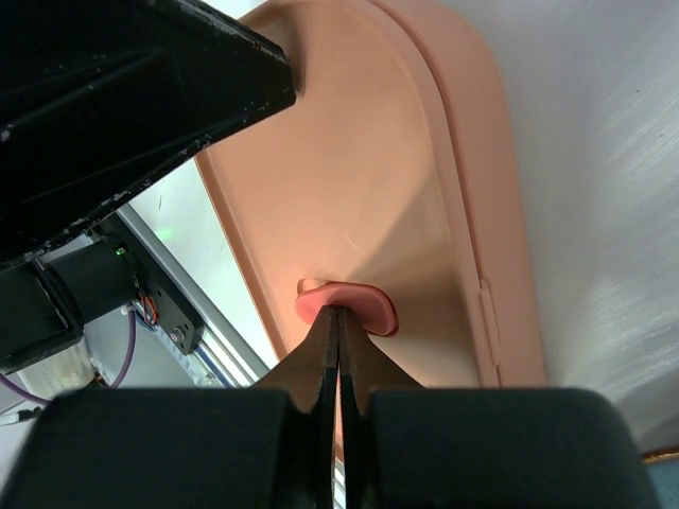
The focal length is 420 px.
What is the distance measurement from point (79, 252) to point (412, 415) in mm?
397

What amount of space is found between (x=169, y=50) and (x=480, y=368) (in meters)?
0.107

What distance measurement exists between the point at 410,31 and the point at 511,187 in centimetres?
5.4

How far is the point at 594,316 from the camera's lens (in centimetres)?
13.9

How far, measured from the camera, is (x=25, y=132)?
0.077 m

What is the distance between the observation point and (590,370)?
149mm

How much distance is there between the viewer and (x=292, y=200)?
0.444 ft

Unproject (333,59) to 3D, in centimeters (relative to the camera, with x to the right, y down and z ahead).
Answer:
(-0.2, -4.7, 9.9)

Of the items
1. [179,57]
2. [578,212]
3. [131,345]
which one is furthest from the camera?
[131,345]

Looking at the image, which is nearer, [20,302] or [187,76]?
[187,76]

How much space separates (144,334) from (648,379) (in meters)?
0.485

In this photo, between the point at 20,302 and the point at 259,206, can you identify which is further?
the point at 20,302

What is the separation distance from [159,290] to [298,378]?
31.8 centimetres

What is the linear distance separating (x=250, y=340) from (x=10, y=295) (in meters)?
0.178

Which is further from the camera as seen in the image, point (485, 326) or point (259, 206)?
point (259, 206)

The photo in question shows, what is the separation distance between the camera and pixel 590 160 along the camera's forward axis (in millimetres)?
120

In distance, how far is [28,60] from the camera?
72 millimetres

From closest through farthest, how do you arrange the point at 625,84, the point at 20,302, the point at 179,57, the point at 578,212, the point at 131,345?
the point at 179,57
the point at 625,84
the point at 578,212
the point at 20,302
the point at 131,345

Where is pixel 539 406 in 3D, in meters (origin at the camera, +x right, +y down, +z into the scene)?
(0.016, 0.012, 0.033)

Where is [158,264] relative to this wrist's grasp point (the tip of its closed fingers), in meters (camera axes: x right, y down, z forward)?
(-0.160, -0.015, 0.213)

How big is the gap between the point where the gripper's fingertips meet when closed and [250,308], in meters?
0.159

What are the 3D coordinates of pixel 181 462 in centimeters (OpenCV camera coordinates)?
(-1.2, 1.5, 3.1)

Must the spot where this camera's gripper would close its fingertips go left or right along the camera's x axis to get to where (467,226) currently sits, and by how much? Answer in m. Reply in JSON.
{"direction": "right", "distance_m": 0.032}

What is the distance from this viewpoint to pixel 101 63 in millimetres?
79

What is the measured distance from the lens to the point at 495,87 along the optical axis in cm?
11.6

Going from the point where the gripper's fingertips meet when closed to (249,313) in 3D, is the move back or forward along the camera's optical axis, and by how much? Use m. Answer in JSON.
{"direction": "forward", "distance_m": 0.149}

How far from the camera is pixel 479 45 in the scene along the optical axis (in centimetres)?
11.7
